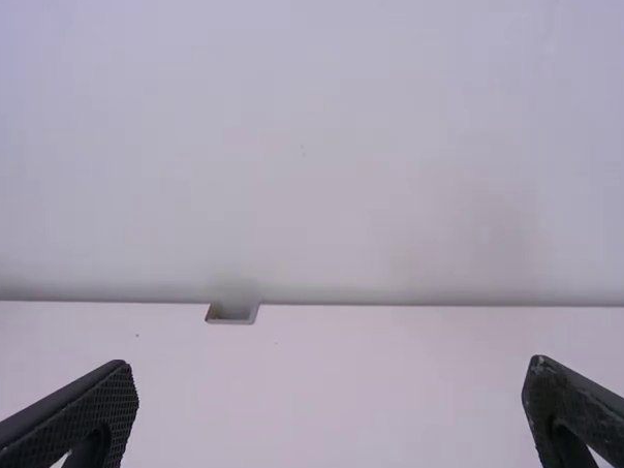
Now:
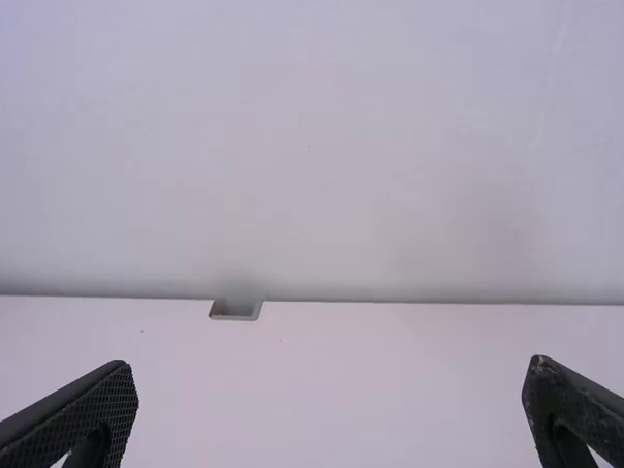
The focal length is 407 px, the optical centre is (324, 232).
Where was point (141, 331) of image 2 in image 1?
[136, 335]
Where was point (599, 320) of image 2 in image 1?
[594, 322]
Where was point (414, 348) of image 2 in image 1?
[410, 351]
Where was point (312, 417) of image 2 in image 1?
[308, 421]
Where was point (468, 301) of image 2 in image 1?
[464, 303]
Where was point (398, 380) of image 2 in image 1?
[394, 383]
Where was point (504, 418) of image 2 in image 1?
[500, 421]
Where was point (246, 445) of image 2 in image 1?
[242, 450]
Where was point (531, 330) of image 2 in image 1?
[526, 332]
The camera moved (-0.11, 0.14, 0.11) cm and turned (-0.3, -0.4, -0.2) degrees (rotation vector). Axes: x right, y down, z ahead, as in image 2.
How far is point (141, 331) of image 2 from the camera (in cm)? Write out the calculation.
Same point in image 1: (136, 335)
Lens distortion: small
With the camera's turn undone = (136, 335) rotated by (0.3, 0.4, 0.2) degrees = (139, 332)
Parallax in x = 139 − 141 = -2 px, too small to triangulate
Estimated depth ≈ 49.8 cm
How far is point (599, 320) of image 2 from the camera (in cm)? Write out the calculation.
Same point in image 1: (594, 322)
Lens distortion: small
With the camera's turn undone = (594, 322) rotated by (0.3, 0.4, 0.2) degrees = (597, 321)
Parallax in x = 597 − 599 = -2 px, too small to triangulate
Estimated depth ≈ 43.8 cm
